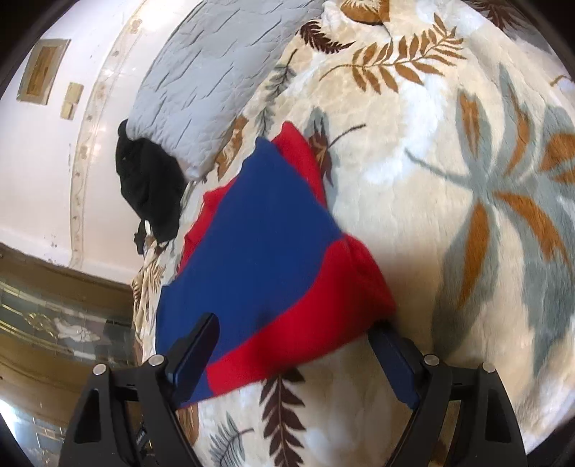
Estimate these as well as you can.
Estimate the distance between the camera and pixel [353, 82]. No need to be exact. Use a full sentence. The image puts pixel [353, 82] at a depth of 169 millimetres.
If you stretched a string from pixel [126, 236] straight to pixel [353, 82], how long would it be? No need to be exact. Use a full sentence. A straight line from pixel [126, 236] to pixel [353, 82] would be 1302 millimetres long.
Report the point-to-point distance between pixel [297, 261] and pixel [275, 300]. No need to be exact. Use a full sentence. distance from pixel [297, 261] to pixel [275, 300] is roughly 33 millimetres
Tell me the distance from the camera to pixel [275, 300]. No need to be exact. Use a full sentence. The distance from the camera to pixel [275, 300] is 153 millimetres.
Could you work out the distance between pixel [383, 217] and pixel [412, 149]? No need to be exact. Use a full sentence. A string stretched from pixel [383, 217] to pixel [412, 149] would measure 51 millimetres.
